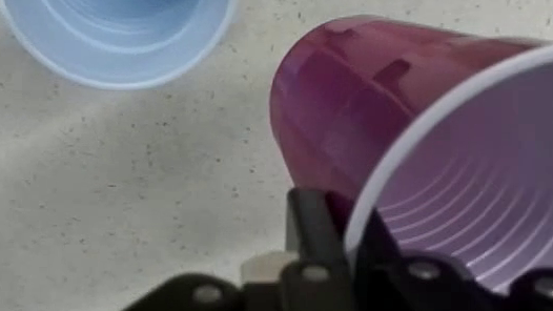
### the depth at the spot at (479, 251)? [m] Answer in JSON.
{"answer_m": 0.236}

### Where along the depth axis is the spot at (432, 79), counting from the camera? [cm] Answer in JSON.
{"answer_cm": 16.1}

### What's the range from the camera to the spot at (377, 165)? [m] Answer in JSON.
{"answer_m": 0.152}

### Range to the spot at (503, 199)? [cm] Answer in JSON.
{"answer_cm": 23.6}

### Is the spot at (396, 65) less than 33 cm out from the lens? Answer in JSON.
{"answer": true}

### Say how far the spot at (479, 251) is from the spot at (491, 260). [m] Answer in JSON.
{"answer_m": 0.005}

